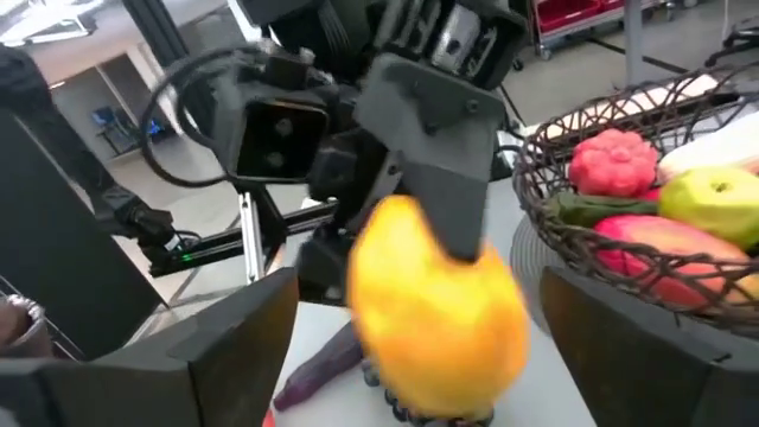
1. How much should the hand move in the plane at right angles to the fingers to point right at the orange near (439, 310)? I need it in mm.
Right 7 mm and down 10 mm.
